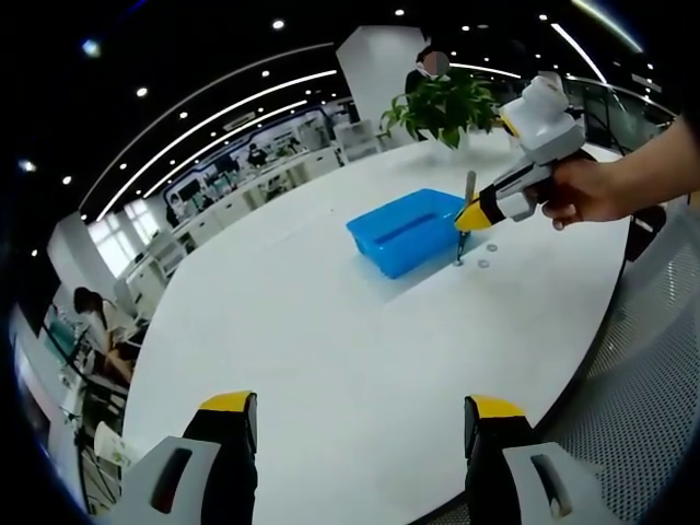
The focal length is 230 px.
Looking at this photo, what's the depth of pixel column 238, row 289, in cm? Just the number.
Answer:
42.7
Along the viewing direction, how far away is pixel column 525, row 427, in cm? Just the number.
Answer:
6.1
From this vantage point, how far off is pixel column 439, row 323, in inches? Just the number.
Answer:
9.2
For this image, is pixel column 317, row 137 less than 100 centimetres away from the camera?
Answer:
No.
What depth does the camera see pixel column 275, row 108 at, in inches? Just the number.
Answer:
145.3
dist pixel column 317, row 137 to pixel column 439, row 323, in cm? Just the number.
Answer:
339.9
